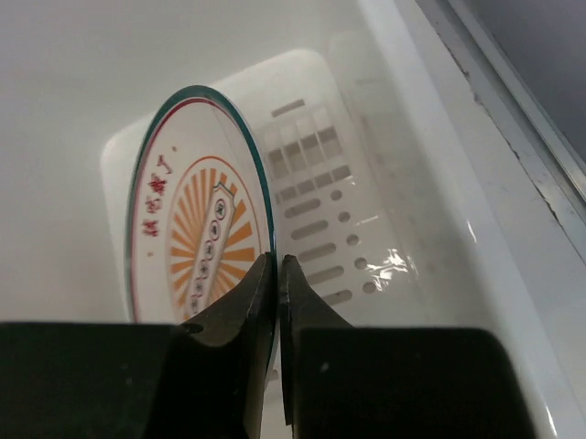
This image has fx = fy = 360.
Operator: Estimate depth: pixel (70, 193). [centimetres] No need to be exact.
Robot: 29
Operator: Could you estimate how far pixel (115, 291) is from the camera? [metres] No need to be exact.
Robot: 0.30
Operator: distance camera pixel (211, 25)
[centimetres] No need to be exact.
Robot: 26
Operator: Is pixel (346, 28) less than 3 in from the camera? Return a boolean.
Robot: false
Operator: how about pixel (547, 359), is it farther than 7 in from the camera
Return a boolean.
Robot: false
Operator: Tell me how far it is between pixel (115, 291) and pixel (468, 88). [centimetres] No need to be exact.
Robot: 33
